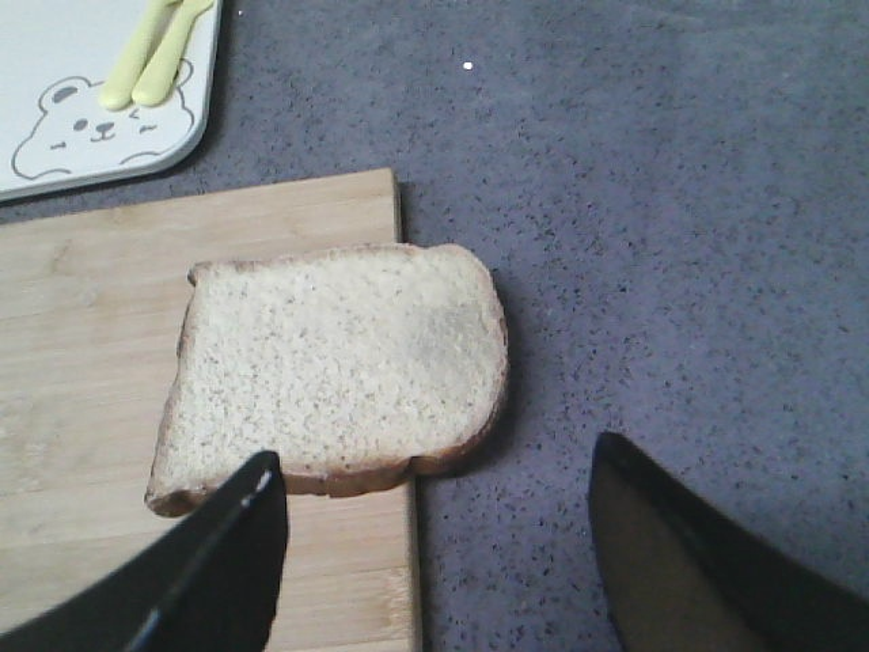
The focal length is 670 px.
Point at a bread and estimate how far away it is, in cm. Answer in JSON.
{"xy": [355, 360], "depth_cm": 26.9}
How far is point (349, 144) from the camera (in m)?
0.390
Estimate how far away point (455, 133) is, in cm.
38.2
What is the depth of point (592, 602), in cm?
23.9
